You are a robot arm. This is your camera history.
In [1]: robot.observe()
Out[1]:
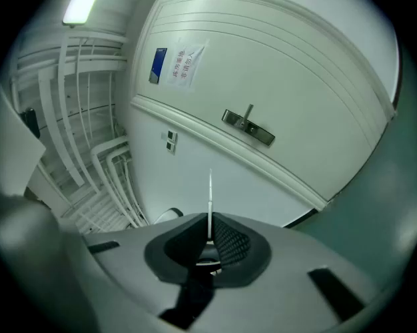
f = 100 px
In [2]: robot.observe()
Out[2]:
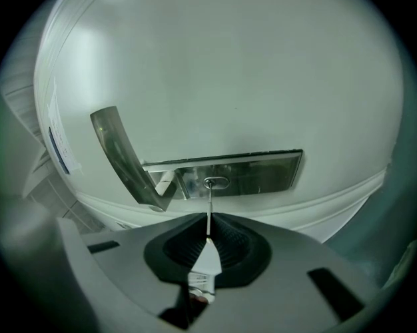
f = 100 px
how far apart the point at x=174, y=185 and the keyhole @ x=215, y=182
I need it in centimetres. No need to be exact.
Looks like 6 centimeters.
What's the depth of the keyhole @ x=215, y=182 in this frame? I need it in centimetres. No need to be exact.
Somewhere near 14 centimeters.
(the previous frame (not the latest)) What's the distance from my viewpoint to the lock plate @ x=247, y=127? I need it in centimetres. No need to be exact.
That's 53 centimeters.
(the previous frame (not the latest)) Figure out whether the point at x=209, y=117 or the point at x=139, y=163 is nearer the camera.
The point at x=209, y=117, it seems.
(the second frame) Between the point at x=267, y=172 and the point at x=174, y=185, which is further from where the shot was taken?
That would be the point at x=174, y=185.
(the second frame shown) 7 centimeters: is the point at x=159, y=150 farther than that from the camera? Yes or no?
yes
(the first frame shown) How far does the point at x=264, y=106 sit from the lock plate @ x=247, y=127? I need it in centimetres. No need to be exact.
About 15 centimeters.
